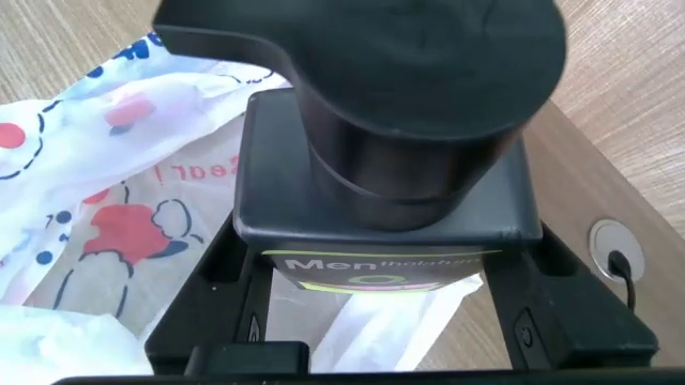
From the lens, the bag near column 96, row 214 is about 20.3 cm away.
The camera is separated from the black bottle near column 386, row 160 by 4.8 cm.
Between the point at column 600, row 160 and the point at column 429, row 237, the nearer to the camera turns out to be the point at column 429, row 237.
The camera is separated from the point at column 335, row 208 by 7.5 cm.
